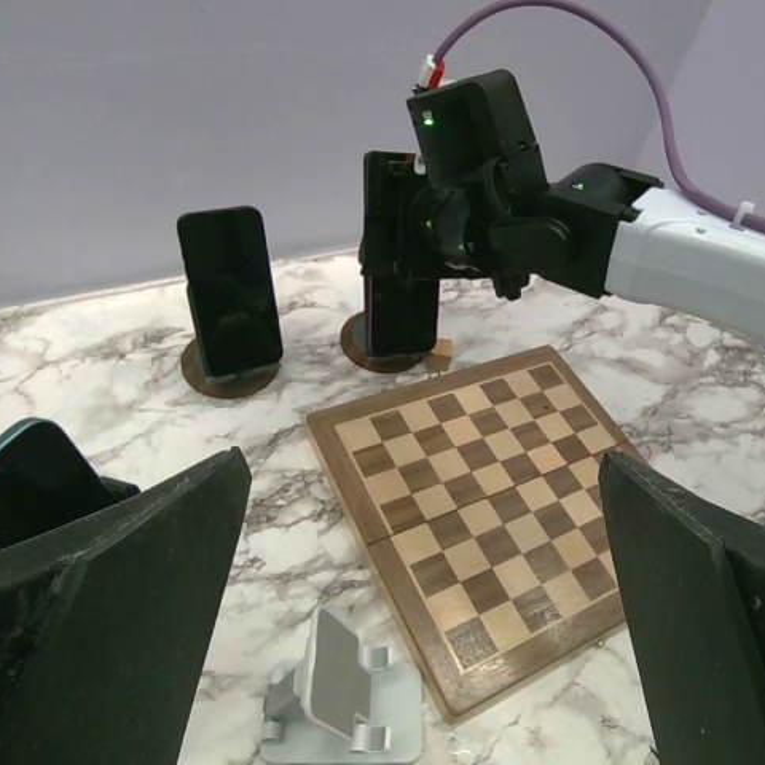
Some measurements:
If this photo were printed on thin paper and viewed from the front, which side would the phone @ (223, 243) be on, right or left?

left

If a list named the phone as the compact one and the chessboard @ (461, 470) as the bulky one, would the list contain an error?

no

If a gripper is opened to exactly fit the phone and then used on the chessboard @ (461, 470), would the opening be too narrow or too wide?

too narrow

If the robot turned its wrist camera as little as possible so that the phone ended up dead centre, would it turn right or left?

left

